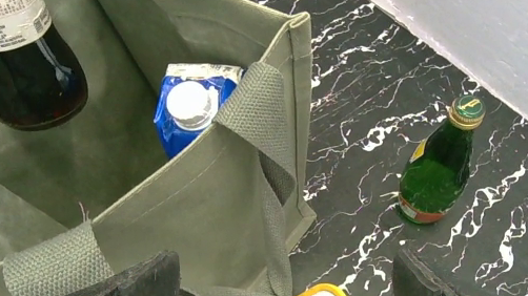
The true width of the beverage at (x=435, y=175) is 0.06 m.
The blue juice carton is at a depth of 0.28 m.
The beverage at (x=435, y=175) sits 0.41 m from the camera.
